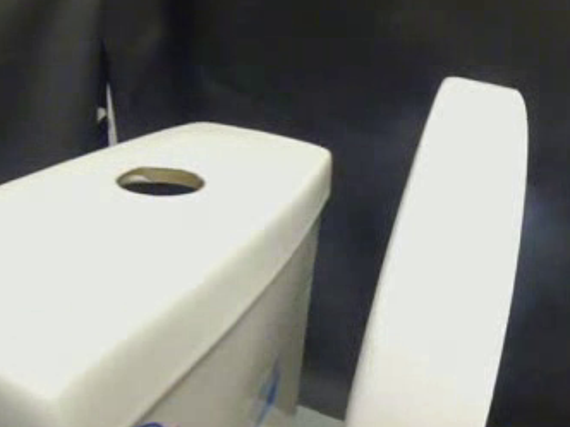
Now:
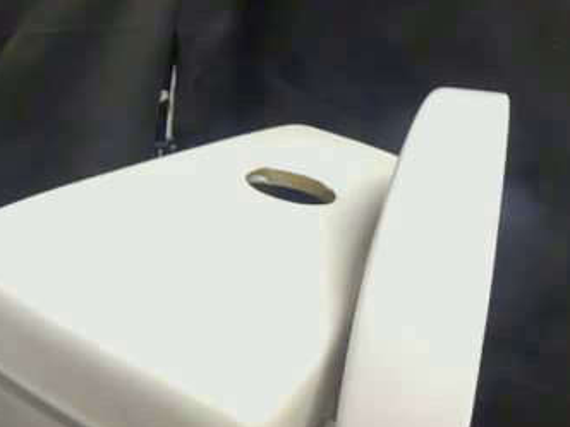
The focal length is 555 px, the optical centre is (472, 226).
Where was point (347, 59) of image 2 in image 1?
[272, 52]
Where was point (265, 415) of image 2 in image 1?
[63, 387]
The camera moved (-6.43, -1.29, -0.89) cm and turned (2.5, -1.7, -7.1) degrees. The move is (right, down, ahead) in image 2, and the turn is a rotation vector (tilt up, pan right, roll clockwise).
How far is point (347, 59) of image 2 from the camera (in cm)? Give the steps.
Same point in image 1: (272, 52)
Lens distortion: too large to triangulate
Depth by eye ≈ 95.4 cm
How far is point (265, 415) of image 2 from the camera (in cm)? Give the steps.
Same point in image 1: (63, 387)
Lens distortion: too large to triangulate
Depth by eye ≈ 12.7 cm
